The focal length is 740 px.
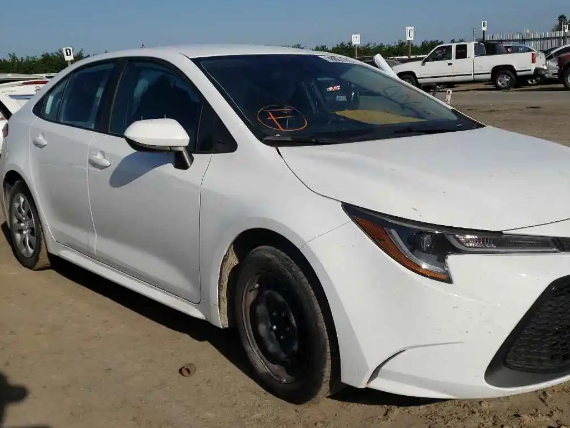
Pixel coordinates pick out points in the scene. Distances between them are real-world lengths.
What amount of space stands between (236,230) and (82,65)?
2.32 meters

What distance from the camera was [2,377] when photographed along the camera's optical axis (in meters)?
3.90

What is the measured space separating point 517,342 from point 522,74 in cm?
2562

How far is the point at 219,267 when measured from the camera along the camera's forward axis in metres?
3.58

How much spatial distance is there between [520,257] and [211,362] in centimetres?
187

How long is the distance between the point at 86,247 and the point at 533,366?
2906mm

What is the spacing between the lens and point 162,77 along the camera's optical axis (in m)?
4.23

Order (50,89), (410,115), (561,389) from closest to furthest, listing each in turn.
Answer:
1. (561,389)
2. (410,115)
3. (50,89)

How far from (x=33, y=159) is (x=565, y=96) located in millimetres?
18569

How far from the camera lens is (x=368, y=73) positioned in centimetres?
463

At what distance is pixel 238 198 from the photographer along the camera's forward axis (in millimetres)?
3435

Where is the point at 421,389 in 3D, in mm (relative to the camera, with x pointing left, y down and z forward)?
(-542, 696, 2906)

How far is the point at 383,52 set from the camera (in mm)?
53039

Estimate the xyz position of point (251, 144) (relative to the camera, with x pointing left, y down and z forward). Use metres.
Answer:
(0.16, -0.33, 3.52)

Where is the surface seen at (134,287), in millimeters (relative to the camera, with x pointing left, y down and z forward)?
(857, 417, 4281)

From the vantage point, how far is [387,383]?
9.69 feet

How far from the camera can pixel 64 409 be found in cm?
353

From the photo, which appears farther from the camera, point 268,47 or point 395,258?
point 268,47

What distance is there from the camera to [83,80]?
5.01m

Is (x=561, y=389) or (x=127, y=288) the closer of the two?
(x=561, y=389)

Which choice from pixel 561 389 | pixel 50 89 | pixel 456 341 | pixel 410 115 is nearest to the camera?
pixel 456 341

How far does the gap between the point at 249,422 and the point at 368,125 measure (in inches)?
63.4

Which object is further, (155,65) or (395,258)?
(155,65)
